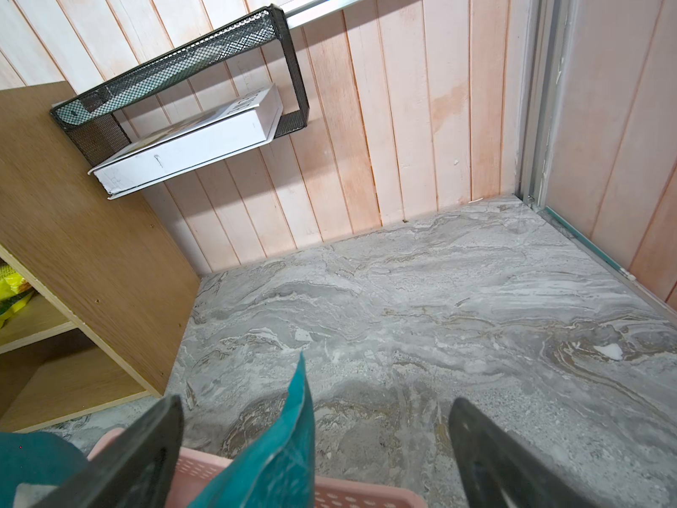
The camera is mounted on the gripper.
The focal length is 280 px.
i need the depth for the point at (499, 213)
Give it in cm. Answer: Roughly 55.3 cm
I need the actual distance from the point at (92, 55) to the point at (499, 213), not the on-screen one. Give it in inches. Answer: Roughly 29.5 in
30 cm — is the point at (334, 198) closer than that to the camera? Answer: No
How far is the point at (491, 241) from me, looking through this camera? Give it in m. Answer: Roughly 0.500 m
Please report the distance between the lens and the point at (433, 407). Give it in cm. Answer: Roughly 32.6 cm
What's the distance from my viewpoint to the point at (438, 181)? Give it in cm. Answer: Roughly 57.7 cm
